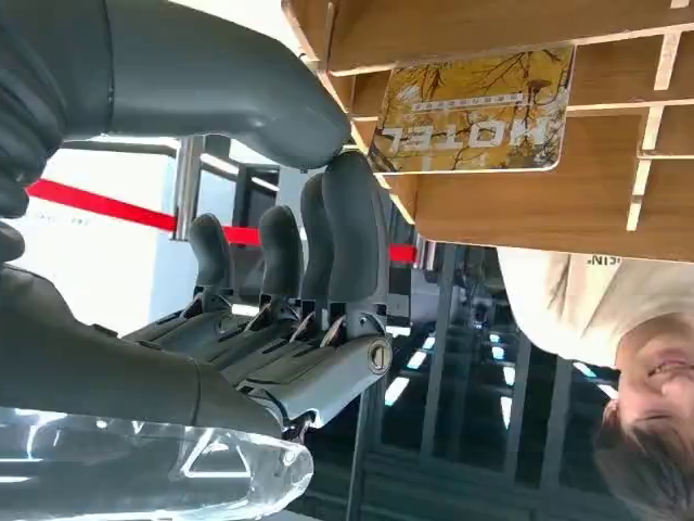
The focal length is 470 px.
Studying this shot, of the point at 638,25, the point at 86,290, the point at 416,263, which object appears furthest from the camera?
the point at 86,290

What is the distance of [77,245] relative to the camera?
314.6cm

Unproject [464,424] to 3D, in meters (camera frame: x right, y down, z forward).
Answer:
(0.852, 1.193, 3.392)

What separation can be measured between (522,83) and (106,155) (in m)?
3.565

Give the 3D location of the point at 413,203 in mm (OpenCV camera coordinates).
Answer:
(34, -29, 239)

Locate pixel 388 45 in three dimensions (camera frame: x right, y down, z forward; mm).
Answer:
(13, -69, 149)

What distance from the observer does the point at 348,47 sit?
6.20 inches

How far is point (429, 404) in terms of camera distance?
348.3 cm

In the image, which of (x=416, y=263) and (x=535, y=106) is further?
(x=416, y=263)

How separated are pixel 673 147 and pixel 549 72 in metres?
0.056

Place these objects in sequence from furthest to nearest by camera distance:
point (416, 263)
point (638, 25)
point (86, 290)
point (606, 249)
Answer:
point (86, 290)
point (416, 263)
point (606, 249)
point (638, 25)

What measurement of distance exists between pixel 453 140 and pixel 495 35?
0.032m

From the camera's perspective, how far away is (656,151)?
0.491ft

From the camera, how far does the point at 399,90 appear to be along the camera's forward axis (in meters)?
0.148

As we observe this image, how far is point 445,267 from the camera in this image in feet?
11.982

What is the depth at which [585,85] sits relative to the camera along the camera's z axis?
141 millimetres

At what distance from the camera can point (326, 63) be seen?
6.35 inches

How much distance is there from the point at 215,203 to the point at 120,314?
1.034 metres

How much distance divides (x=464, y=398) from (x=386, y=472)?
792 mm

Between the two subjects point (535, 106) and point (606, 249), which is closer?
point (535, 106)

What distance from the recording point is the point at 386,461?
3.452m

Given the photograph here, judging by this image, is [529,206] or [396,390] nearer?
[529,206]

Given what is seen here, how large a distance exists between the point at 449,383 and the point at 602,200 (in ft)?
11.386
